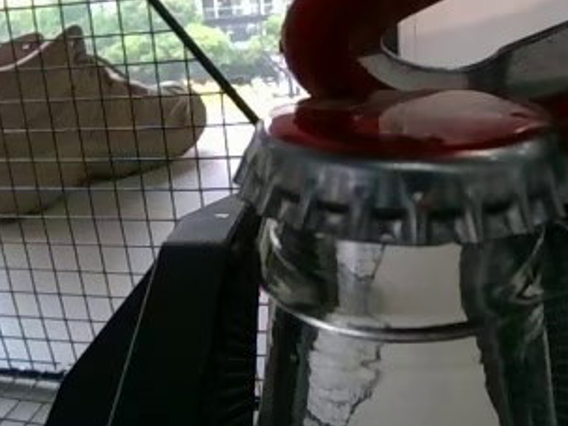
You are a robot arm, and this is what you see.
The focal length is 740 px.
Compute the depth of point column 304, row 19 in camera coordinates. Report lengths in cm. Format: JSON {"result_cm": 7}
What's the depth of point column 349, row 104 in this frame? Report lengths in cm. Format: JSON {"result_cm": 8}
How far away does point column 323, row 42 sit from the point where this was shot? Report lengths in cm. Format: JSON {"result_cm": 7}
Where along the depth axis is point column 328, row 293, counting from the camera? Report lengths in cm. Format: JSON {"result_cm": 7}
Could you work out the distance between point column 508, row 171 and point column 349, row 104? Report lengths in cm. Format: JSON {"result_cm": 2}
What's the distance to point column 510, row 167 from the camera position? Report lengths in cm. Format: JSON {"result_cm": 7}
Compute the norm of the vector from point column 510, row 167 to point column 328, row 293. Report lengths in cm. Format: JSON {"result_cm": 2}
